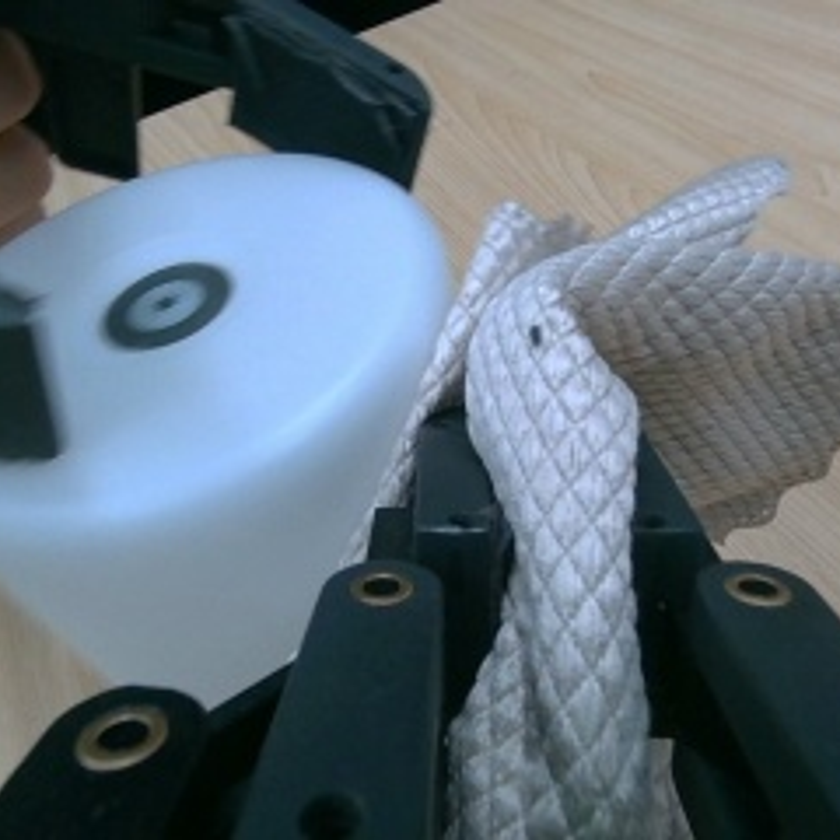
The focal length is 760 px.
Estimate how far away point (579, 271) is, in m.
0.091
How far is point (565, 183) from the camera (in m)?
0.329
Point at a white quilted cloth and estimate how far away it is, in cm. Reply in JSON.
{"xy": [677, 334], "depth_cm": 9.6}
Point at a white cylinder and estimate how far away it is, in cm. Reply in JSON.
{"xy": [162, 537], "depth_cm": 8.6}
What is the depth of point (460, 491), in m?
0.085
